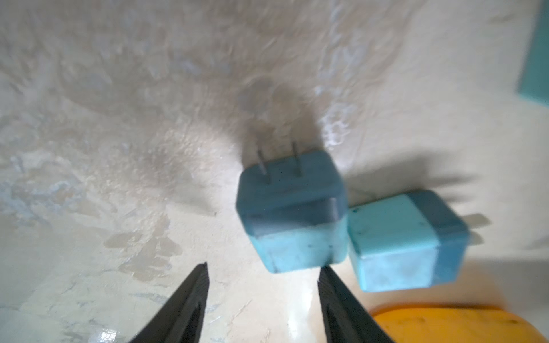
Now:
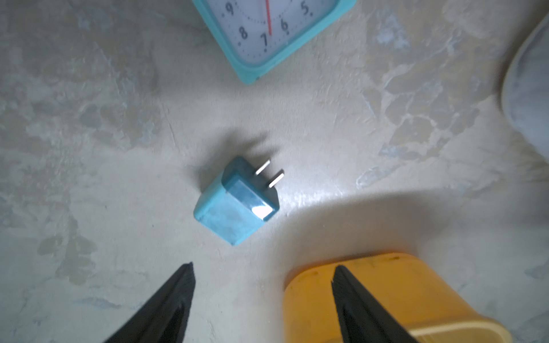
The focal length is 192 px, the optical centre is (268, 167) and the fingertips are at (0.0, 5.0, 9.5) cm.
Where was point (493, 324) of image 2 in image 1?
out of view
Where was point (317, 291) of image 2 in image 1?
[426, 340]
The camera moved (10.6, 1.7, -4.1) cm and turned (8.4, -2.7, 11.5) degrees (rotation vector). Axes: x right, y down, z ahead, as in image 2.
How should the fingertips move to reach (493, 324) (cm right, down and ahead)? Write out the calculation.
Same point in image 1: out of view, so can't triangulate
Estimated depth ≈ 11.9 cm
Right of the camera ≈ 14.0 cm
Down from the camera ≈ 9.1 cm
Offset = (right, down, depth) - fingertips = (14.0, 9.1, 11.9) - (0.0, 5.0, 9.5) = (14.0, 4.1, 2.4) cm
Between the fingers? no
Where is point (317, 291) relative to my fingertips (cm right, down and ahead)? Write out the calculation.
Same point in image 1: (426, 340)
Lens distortion: small
With the camera's turn undone = (426, 340) rotated by (-8.4, 2.7, -11.5) degrees = (510, 364)
Disparity in x = 510 - 317 = 193 px
Pixels from centre = 510 - 268 = 242 px
Depth = (focal length · move right - pixels from centre · move ahead) / disparity = (192 · 10.6 - 242 · (-4.1)) / 193 = (2035.2 - (-992.2)) / 193 = 3027.4 / 193 = 15.7 cm
Right of the camera ≈ 4.0 cm
Down from the camera ≈ 9.5 cm
Offset = (right, down, depth) - fingertips = (4.0, 9.5, 15.7) - (0.0, 5.0, 9.5) = (4.0, 4.5, 6.2) cm
Between the fingers? no
